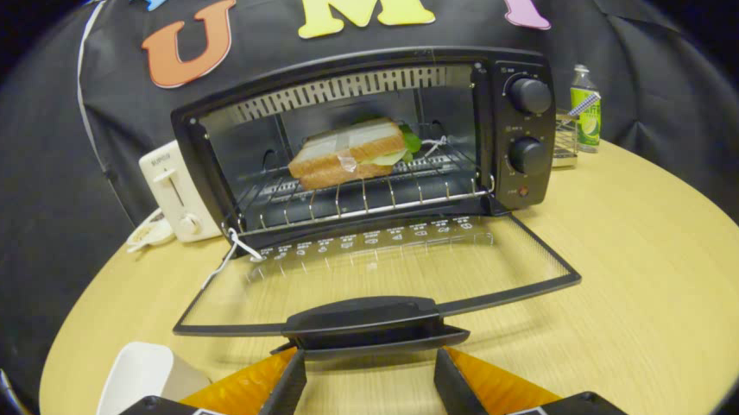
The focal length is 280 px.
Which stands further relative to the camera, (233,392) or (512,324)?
(512,324)

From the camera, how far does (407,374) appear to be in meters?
0.130

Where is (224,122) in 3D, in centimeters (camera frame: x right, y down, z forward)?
(-13.9, -10.0, 23.1)

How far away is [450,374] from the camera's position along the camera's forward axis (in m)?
0.102

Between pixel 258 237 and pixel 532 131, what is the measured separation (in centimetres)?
28.7

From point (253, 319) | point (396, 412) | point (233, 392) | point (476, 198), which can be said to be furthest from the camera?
point (476, 198)

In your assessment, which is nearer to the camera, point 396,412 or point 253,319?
point 396,412

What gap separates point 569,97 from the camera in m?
0.614

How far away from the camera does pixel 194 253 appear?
0.319 m

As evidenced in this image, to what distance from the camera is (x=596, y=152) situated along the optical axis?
1.349 feet

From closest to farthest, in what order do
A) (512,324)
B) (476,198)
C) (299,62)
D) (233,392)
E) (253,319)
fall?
(233,392) → (512,324) → (253,319) → (476,198) → (299,62)

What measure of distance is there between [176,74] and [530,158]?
833 millimetres

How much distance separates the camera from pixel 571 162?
0.358 metres

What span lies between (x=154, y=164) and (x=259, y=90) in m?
0.211

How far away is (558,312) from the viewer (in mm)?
146

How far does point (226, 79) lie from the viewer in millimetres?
571

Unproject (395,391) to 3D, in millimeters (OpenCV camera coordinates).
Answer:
(15, 114, 120)

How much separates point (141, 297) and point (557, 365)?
0.421 meters

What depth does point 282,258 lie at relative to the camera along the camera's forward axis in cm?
26.7

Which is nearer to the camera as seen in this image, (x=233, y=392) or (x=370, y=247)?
(x=233, y=392)

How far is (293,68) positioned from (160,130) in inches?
26.75

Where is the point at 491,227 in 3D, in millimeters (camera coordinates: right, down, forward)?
(120, 20, 256)

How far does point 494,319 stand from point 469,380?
0.252ft
